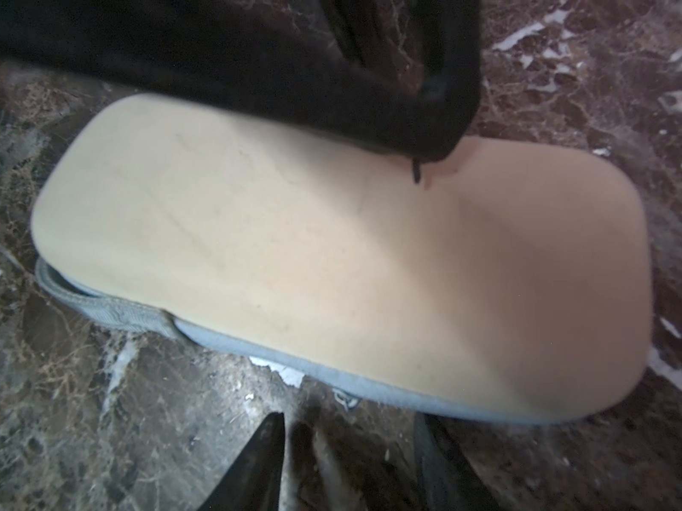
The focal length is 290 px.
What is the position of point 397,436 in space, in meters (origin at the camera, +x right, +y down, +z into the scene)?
(0.019, 0.058, 0.097)

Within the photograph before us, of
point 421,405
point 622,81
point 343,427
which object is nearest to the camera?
point 421,405

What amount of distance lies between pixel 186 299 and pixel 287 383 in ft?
0.157

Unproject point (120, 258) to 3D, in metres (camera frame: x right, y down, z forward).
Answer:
(-0.069, 0.001, 0.090)

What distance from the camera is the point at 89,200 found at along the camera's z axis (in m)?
0.099

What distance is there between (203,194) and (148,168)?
0.082 ft

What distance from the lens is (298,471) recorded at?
0.323 feet

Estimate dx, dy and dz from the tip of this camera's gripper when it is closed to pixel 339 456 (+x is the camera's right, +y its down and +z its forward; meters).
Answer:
(-0.002, 0.012, 0.004)

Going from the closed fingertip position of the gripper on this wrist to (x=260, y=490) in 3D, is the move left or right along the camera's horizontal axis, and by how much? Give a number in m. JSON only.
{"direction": "left", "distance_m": 0.022}

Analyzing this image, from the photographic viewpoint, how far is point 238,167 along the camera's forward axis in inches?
3.69

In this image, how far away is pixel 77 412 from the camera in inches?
4.68

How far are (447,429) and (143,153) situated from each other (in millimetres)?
138

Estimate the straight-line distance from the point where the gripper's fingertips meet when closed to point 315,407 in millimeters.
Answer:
15

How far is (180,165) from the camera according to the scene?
0.098m

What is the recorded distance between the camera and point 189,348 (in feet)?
0.392

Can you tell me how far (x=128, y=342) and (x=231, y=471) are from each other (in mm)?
88

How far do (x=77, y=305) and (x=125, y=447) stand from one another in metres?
0.055

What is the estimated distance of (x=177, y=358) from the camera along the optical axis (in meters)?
0.119

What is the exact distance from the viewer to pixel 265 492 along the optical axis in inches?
2.89

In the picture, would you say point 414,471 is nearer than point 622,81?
Yes

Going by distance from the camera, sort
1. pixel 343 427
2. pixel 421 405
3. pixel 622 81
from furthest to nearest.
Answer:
pixel 622 81, pixel 343 427, pixel 421 405

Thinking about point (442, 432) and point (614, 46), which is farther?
point (614, 46)

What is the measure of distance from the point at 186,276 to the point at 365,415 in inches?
2.90

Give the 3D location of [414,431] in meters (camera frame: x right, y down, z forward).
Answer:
(0.024, 0.054, 0.094)

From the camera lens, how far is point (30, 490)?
112 millimetres

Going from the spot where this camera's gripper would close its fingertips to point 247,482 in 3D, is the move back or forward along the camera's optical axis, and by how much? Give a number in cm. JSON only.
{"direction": "back", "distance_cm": 3.0}

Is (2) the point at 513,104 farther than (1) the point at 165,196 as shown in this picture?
Yes
